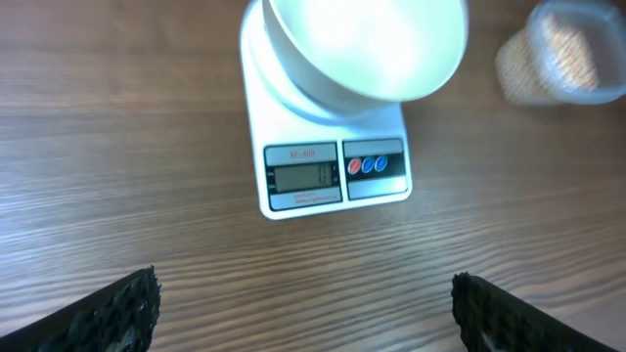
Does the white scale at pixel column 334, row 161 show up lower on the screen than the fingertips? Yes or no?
no
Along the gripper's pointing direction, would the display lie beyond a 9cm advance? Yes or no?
yes
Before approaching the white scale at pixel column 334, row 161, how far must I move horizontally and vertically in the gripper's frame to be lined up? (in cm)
right 1.9cm, down 4.1cm
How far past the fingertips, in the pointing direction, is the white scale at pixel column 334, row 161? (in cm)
19.0cm
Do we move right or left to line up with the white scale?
right
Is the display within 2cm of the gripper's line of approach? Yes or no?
no
